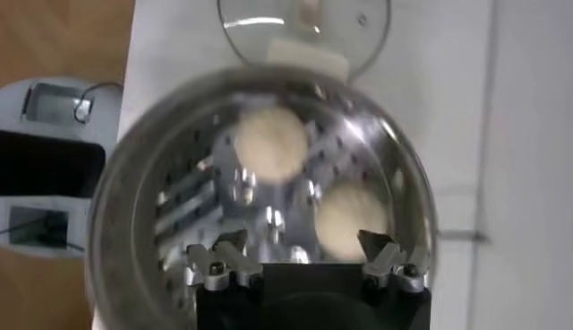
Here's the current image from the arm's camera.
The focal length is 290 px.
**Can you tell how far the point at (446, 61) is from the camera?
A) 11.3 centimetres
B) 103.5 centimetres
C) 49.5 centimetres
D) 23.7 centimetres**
C) 49.5 centimetres

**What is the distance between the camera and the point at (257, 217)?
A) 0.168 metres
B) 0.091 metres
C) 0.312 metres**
C) 0.312 metres

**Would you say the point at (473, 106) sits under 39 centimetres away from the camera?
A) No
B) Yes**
A) No

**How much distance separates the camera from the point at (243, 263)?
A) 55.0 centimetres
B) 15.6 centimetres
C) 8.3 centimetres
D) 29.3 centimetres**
B) 15.6 centimetres

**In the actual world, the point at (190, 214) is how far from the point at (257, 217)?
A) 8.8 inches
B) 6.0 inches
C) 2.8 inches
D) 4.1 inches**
C) 2.8 inches

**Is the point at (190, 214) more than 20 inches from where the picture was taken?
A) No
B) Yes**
A) No

